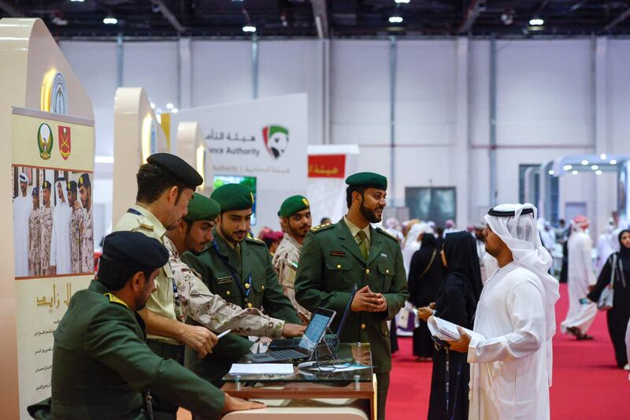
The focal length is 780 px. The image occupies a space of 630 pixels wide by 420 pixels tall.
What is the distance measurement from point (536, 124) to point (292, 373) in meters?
18.9

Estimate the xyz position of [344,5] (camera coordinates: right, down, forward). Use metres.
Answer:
(0.72, -4.97, 19.06)

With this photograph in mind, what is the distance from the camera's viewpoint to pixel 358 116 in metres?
20.4

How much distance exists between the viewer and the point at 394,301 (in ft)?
12.0

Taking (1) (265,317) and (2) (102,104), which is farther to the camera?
(2) (102,104)

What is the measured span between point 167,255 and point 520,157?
18963 mm

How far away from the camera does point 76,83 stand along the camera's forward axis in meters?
5.03

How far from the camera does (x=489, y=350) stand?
10.1 ft

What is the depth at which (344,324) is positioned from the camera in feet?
12.0

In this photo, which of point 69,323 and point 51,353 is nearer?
point 69,323

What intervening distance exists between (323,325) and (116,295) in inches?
31.2

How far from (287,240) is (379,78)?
51.6ft

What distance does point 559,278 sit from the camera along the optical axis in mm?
17906

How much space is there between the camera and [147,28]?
2038 centimetres

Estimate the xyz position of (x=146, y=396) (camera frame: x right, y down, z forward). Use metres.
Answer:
(-0.53, 0.59, 2.49)

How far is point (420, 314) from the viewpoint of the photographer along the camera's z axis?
364cm

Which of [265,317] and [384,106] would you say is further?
[384,106]

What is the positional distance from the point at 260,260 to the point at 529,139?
17880 mm

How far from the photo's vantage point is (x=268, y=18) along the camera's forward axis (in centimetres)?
1997

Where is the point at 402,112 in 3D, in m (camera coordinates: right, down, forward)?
(2.27, -2.54, 20.44)

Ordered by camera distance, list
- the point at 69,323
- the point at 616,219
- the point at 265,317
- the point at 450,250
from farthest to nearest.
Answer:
the point at 616,219
the point at 450,250
the point at 265,317
the point at 69,323

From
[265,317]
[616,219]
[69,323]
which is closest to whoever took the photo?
[69,323]

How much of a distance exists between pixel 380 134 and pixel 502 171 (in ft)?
10.8
